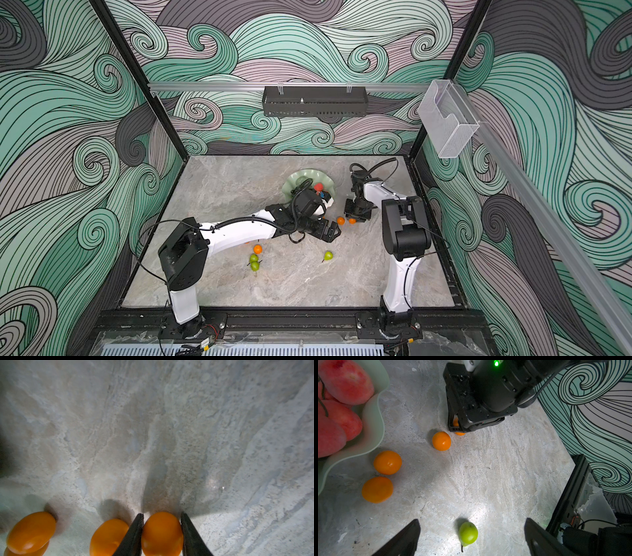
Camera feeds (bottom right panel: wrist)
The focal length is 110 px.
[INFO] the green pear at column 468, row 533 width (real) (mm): 32
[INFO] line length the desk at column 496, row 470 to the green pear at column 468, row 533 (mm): 131
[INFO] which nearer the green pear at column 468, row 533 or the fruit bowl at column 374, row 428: fruit bowl
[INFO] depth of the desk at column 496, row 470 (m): 0.25
